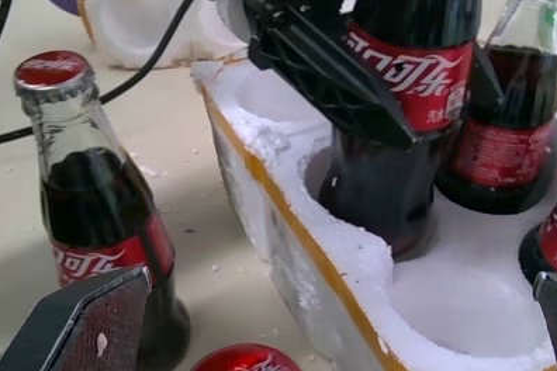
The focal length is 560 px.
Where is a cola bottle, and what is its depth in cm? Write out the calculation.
Location: (101, 217)
Edges: (48, 229), (152, 202)
Span in the image = sqrt((152 - 48)**2 + (229 - 202)**2) = 107 px
Physical span ~ 4.6 cm
Depth = focal length * physical span / span in the image = 560 * 4.6 / 107 = 24.1 cm
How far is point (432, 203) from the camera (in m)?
0.286
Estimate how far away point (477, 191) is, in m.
0.290
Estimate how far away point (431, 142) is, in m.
0.241
